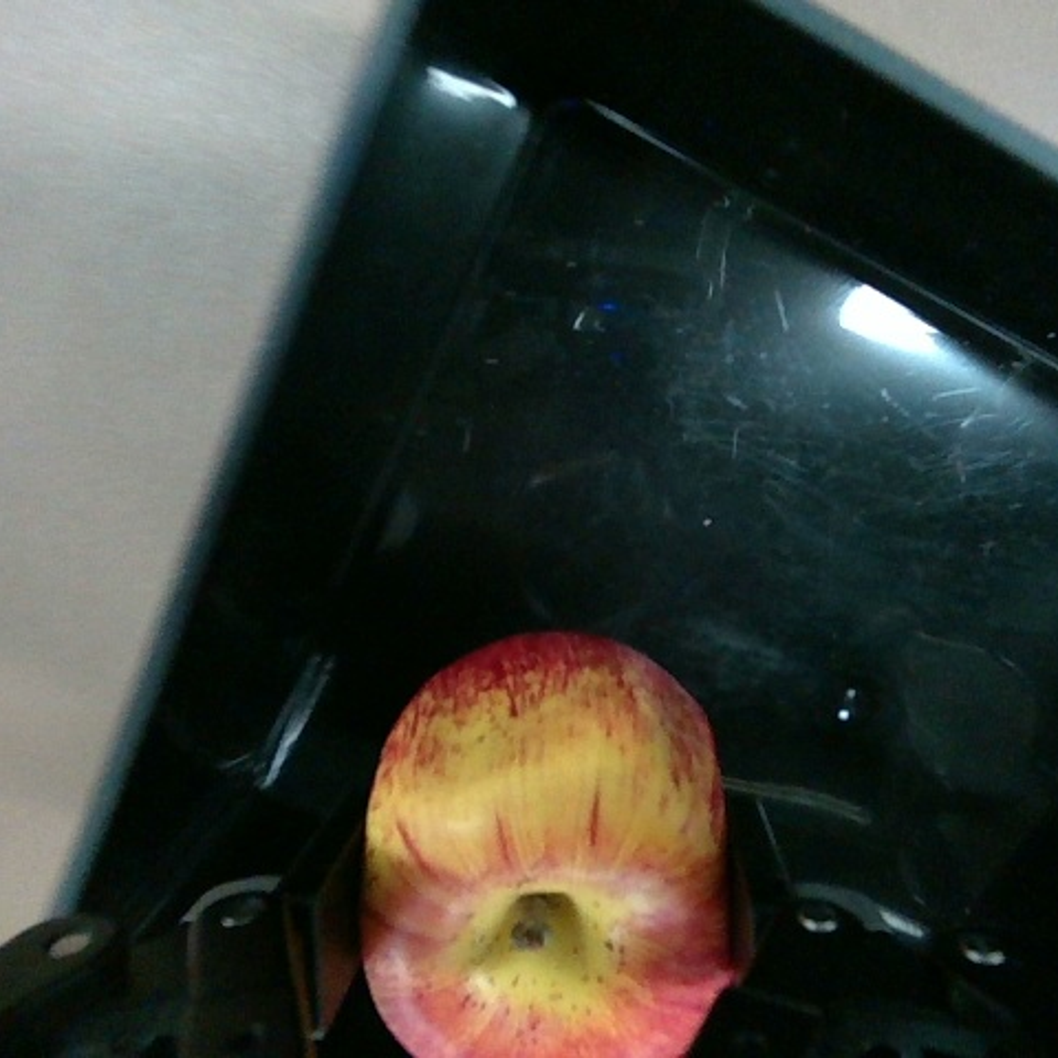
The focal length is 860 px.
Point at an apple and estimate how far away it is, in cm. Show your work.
Location: (545, 847)
Edge pixels: (364, 845), (726, 845)
Span in pixels = 726 - 364 = 362 px
True span ≈ 5.7 cm
Depth = focal length × true span / span in pixels = 860 × 5.7 / 362 = 13.5 cm
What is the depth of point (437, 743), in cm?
13.7
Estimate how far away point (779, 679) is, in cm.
24.9
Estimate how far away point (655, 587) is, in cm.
24.2
